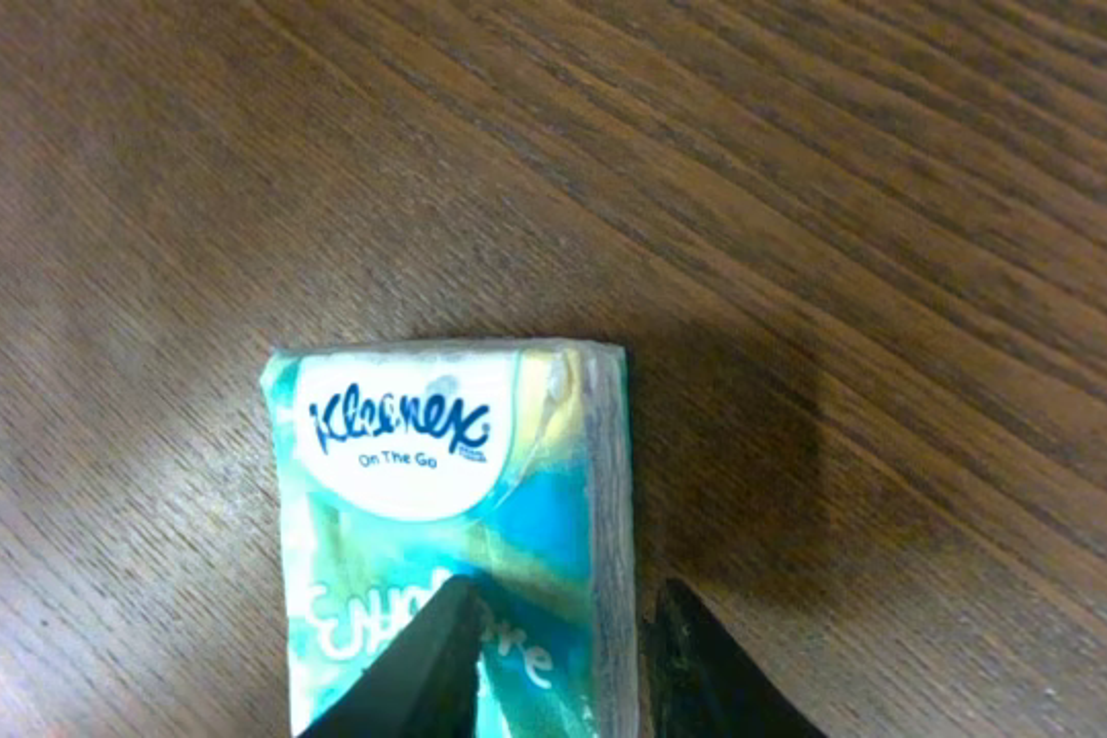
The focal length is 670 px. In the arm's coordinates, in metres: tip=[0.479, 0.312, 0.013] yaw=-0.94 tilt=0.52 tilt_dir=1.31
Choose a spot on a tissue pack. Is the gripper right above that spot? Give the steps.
Tissue pack: at (449, 511)
Where the gripper would land: (560, 611)
Gap right in the image: about -0.011 m
Gap up in the image: about 0.017 m
Image right, in the arm's axes = (cos(yaw), sin(yaw)) = (cos(-0.94), sin(-0.94)) = (0.590, -0.808)
Image up, in the arm's axes = (-sin(yaw), cos(yaw)) = (0.808, 0.590)
Move = gap right * image right + gap up * image up = -0.011 * (0.590, -0.808) + 0.017 * (0.808, 0.590) = (0.007, 0.019) m
New position = tip + move = (0.479, 0.312) + (0.007, 0.019) = (0.486, 0.331) m
Length of the move = sqrt(0.007^2 + 0.019^2) = 0.02025 m
Lined up (within 0.02 m)? 0.02025 >= 0.02, so no
